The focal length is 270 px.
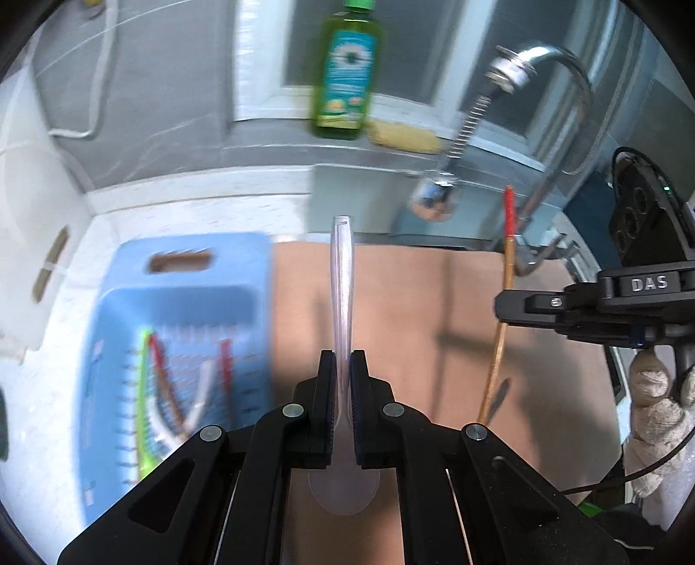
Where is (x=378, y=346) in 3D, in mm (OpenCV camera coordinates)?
(34, 57, 255)

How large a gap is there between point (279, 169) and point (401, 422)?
0.389 metres

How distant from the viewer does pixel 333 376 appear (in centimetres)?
10.4

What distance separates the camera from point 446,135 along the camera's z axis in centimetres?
47.0

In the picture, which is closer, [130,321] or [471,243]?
[130,321]

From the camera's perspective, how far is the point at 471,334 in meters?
0.276

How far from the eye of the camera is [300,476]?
17.9 centimetres

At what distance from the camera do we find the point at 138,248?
0.214 meters

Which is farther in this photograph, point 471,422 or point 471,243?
point 471,243

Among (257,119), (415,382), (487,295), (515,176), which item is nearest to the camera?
(415,382)

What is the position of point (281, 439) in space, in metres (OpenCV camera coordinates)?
(-0.018, 0.042, 0.065)

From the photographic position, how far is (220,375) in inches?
9.12

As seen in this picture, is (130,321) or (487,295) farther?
(487,295)

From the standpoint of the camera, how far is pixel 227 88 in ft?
0.926

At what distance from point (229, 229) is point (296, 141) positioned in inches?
6.63

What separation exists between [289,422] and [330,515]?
17.2 centimetres

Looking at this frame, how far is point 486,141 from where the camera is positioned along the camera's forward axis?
1.596 ft

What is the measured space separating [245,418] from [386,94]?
21.79 inches

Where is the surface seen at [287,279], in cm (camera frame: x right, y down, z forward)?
(-6.1, -1.0, 28.8)

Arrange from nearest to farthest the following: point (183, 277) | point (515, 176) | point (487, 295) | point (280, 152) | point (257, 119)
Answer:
point (183, 277), point (487, 295), point (280, 152), point (257, 119), point (515, 176)

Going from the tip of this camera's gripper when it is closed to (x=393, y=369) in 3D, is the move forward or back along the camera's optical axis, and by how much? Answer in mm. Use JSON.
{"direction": "forward", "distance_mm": 113}

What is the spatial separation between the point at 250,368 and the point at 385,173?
0.267m

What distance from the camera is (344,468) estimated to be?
4.42 inches

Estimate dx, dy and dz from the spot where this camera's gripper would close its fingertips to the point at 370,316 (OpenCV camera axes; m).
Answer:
(0.028, -0.006, 0.143)

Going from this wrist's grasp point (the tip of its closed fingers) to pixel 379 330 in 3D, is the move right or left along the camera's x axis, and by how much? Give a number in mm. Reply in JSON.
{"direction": "right", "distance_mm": 37}

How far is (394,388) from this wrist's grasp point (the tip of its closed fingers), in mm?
126

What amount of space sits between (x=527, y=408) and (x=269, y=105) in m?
0.592
